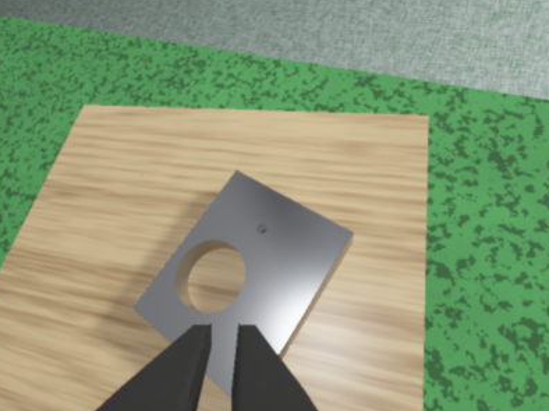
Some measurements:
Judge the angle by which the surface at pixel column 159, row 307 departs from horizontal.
Approximately 0°
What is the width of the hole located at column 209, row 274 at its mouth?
Approximately 39 millimeters
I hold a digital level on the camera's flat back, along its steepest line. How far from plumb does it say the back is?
Approximately 64°
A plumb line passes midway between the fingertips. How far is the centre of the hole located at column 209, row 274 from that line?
Approximately 43 millimeters
